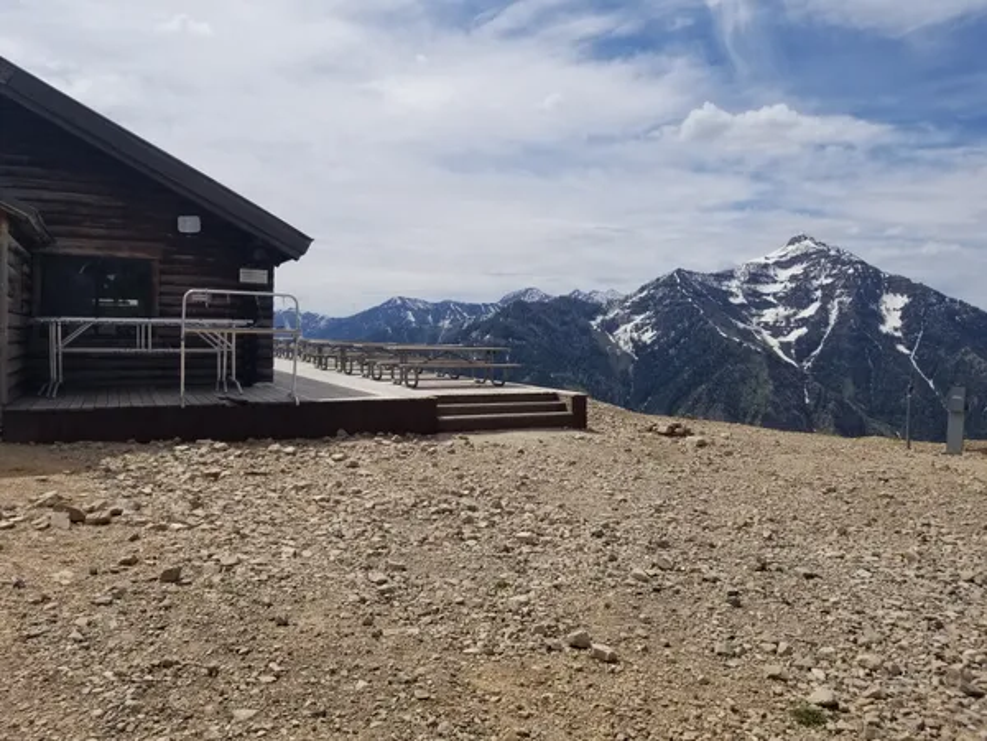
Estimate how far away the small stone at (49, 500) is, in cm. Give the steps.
Opposite edges: (33, 505), (63, 495)
True size: about 26.5 cm
Apparent size = sqrt((63 - 33)^2 + (505 - 495)^2) = 32 px
Focal length: about 770 px
Distance from the camera = focal length * true size / apparent size = 770 * 26.5 / 32 = 637.7 cm
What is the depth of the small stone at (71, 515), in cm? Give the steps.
Opposite edges: (59, 505), (84, 522)
True size: about 23.3 cm
Apparent size = sqrt((84 - 59)^2 + (522 - 505)^2) = 30 px
Distance from the camera = focal length * true size / apparent size = 770 * 23.3 / 30 = 598.0 cm
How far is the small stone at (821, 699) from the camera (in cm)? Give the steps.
Opposite edges: (808, 695), (838, 705)
True size: about 17.7 cm
Apparent size = sqrt((838 - 808)^2 + (705 - 695)^2) = 32 px
Distance from the camera = focal length * true size / apparent size = 770 * 17.7 / 32 = 425.9 cm
